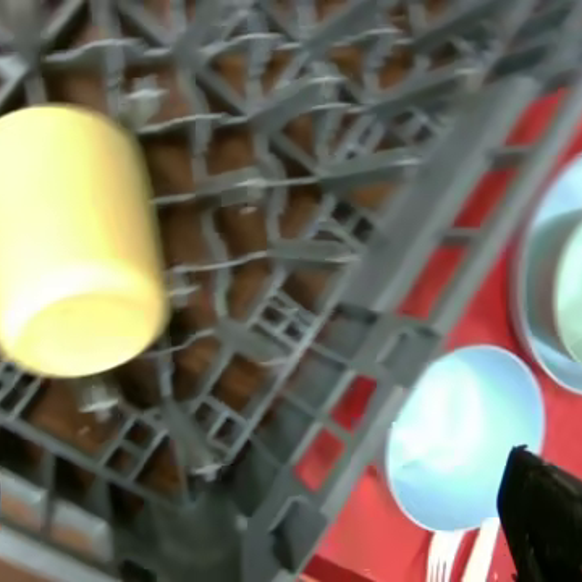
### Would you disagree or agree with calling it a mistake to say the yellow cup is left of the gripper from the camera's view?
disagree

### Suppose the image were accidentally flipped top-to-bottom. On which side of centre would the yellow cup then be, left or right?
left

